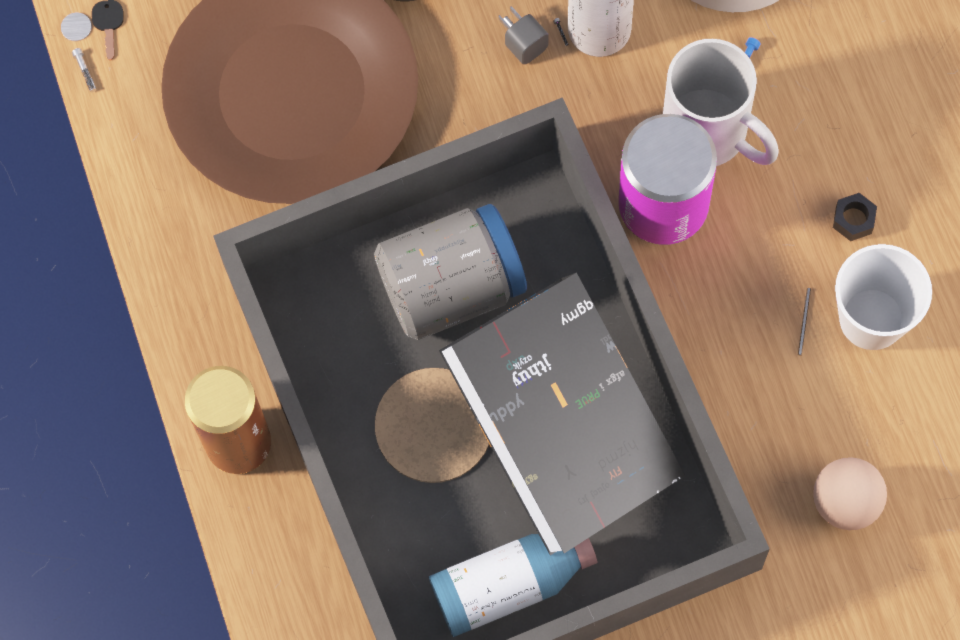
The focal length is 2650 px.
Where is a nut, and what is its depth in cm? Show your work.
Position in the image: (854, 204)
Opposite edges: (851, 240), (858, 193)
Size in the image = √((858 − 851)² + (240 − 193)²) = 48 px
Real size ≈ 4.0 cm
Distance from the camera = focal length × real size / size in the image = 2650 × 4.0 / 48 = 220.8 cm
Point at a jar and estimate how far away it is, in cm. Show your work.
Position in the image: (450, 270)
Opposite edges: (388, 295), (514, 245)
Size in the image = √((514 − 388)² + (295 − 245)²) = 136 px
Real size ≈ 10.7 cm
Distance from the camera = focal length × real size / size in the image = 2650 × 10.7 / 136 = 208.5 cm
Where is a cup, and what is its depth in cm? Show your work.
Position in the image: (881, 295)
Opposite edges: (884, 245), (884, 347)
Size in the image = 347 − 245 = 102 px
Real size ≈ 8.0 cm
Distance from the camera = focal length × real size / size in the image = 2650 × 8.0 / 102 = 207.8 cm
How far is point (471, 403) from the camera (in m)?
2.022
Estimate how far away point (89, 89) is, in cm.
220.7
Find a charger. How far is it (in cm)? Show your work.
Position in the image: (525, 37)
Opposite edges: (507, 45), (536, 20)
Size in the image = √((536 − 507)² + (45 − 20)²) = 38 px
Real size ≈ 3.2 cm
Distance from the camera = focal length × real size / size in the image = 2650 × 3.2 / 38 = 223.2 cm
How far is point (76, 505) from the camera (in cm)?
295.0
